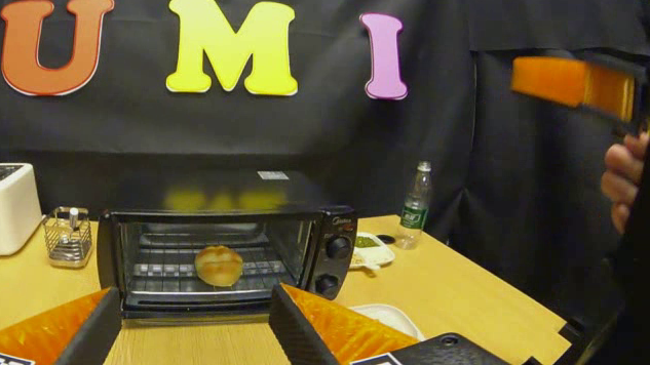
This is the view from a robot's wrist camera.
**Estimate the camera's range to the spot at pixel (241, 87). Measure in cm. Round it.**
74 cm.

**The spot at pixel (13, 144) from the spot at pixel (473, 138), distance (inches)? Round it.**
53 in.

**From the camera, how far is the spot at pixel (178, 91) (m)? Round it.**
0.67 m.

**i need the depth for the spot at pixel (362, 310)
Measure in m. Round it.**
0.47 m.

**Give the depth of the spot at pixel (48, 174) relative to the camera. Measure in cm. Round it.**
55 cm.

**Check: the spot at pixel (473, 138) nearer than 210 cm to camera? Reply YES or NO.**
YES.

